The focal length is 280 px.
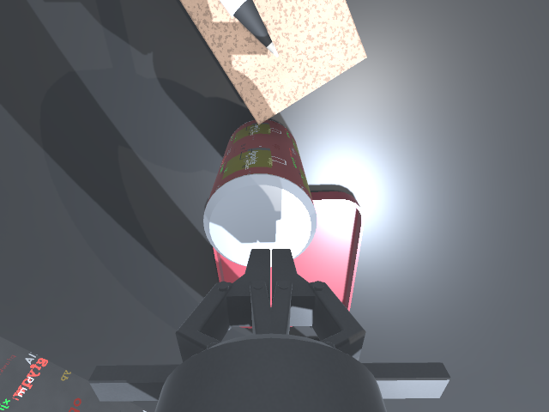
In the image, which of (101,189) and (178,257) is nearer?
(101,189)

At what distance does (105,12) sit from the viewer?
0.20 m

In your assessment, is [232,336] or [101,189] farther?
[232,336]

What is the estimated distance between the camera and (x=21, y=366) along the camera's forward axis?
0.44 metres

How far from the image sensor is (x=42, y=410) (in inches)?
17.00

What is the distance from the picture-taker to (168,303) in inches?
14.48

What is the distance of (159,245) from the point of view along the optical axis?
0.32m

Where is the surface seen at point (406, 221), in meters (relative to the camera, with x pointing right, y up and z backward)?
(0.145, -0.017, -0.309)

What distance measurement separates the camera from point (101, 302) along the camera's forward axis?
36.4 centimetres

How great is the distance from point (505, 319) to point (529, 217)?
184mm

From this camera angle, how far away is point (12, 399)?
1.345ft

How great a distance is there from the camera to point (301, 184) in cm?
15.8

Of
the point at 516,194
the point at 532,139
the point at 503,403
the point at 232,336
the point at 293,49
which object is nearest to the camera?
the point at 293,49

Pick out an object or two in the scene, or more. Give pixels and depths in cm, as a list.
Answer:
- can (260, 195): 14.8 cm

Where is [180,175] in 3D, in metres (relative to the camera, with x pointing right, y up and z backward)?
(-0.092, 0.030, -0.274)

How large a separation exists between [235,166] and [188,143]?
0.12 m

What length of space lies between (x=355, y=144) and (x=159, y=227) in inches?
8.72

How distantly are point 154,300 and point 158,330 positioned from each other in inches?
2.47
